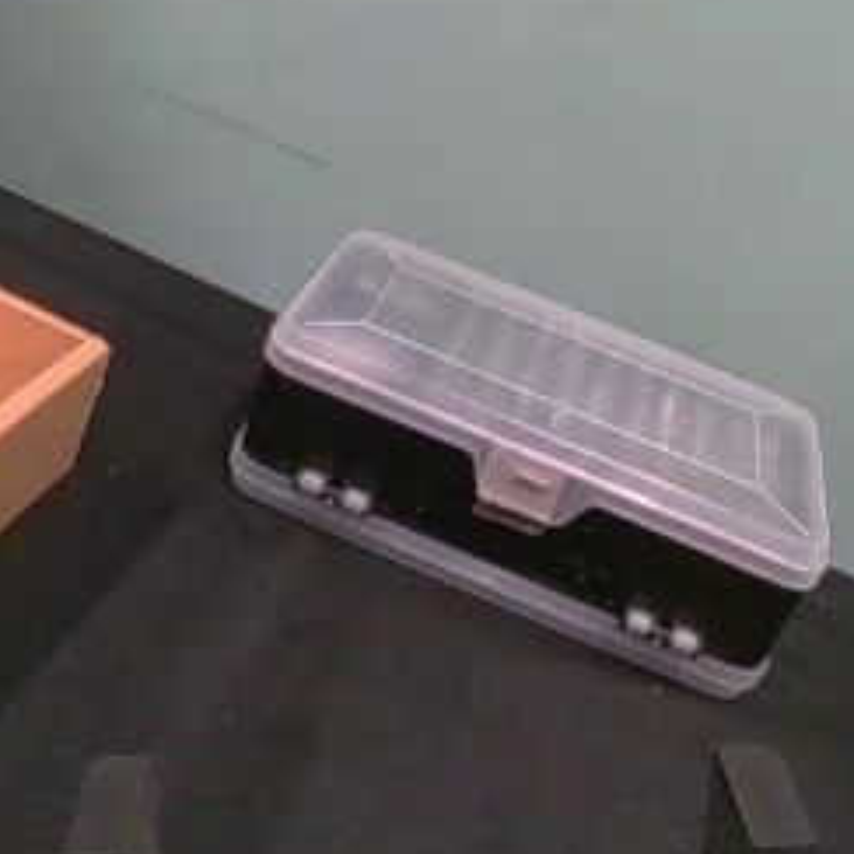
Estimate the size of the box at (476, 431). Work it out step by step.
True span ≈ 15.2 cm
Edges: (267, 343), (821, 578)
Span in the image = √((821 - 267)² + (578 - 343)²) = 602 px
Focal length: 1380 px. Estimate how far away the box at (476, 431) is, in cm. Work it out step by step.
Distance = focal length · true span / span in the image = 1380 · 15.2 / 602 = 34.8 cm
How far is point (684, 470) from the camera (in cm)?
36.7
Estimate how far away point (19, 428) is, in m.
0.313
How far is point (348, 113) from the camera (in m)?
0.730
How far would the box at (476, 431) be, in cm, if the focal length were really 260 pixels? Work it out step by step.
Distance = focal length · true span / span in the image = 260 · 15.2 / 602 = 6.6 cm
